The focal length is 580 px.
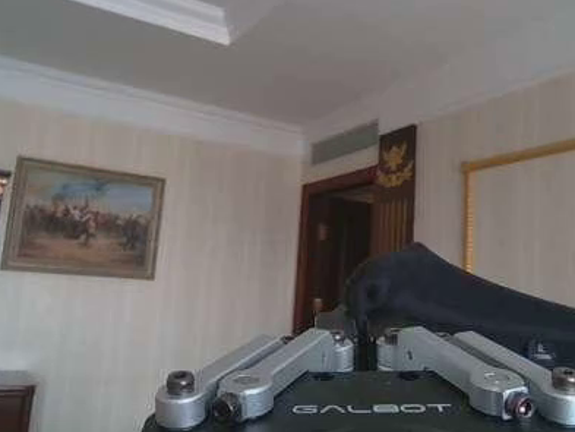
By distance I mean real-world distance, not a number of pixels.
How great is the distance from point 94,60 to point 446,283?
317.8 centimetres

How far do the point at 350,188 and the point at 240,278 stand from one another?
91.7 cm

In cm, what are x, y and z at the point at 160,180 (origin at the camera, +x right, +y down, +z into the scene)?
(-75.9, -21.3, 351.6)

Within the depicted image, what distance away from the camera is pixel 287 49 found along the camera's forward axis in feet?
9.065

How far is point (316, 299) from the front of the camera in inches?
148.13

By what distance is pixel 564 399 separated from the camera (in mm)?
109

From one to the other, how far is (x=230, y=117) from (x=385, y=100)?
1.091 m

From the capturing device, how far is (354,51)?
9.011 feet

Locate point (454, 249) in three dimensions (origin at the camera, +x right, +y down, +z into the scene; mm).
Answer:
(771, 155, 2627)

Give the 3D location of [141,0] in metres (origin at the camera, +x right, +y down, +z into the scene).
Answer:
(-0.644, -0.951, 2.546)

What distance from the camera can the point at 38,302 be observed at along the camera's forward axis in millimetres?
3154

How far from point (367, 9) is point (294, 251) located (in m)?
1.958

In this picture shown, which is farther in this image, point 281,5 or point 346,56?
point 346,56

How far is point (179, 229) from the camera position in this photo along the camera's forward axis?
3.557m

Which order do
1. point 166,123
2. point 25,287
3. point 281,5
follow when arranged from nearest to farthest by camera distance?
point 281,5, point 25,287, point 166,123

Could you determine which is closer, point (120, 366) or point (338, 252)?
point (120, 366)

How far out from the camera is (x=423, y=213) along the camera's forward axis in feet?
9.371

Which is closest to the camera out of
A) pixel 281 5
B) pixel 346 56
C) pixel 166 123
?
pixel 281 5

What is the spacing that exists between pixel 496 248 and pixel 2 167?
8.286 ft

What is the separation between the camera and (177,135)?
3.607m

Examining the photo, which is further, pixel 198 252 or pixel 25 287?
pixel 198 252

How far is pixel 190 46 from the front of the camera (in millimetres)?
2805

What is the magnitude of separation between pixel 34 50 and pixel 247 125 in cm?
136.4
